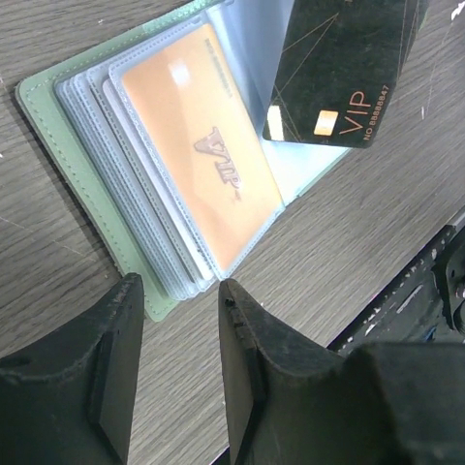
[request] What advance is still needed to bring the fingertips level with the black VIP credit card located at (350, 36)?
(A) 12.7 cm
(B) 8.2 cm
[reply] (B)
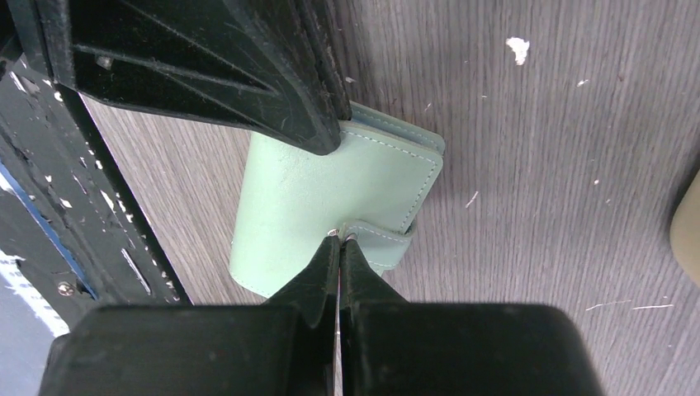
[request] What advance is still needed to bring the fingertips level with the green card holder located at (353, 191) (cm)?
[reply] 1.3 cm
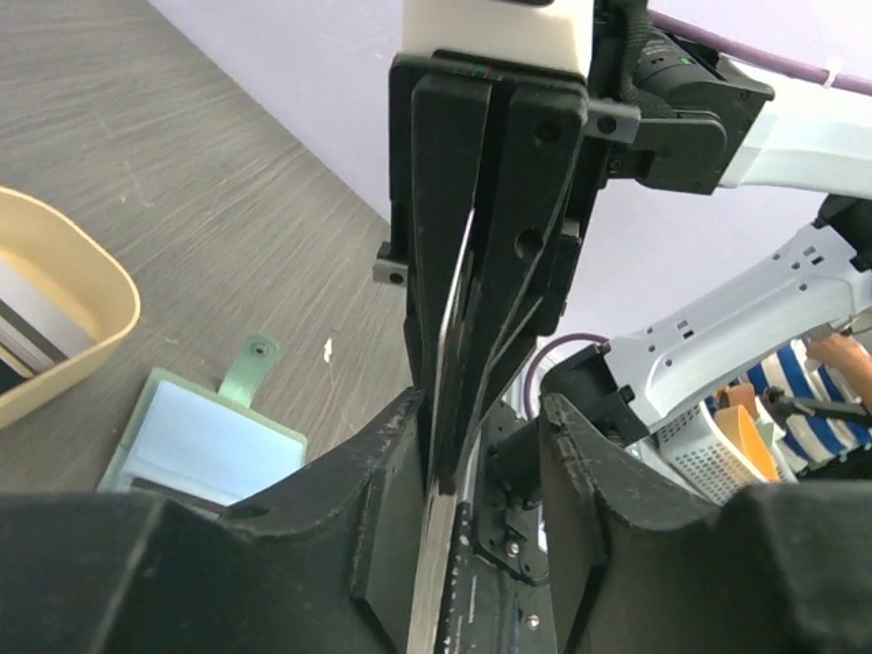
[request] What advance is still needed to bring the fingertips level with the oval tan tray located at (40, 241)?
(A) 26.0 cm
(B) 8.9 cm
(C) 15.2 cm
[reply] (C)
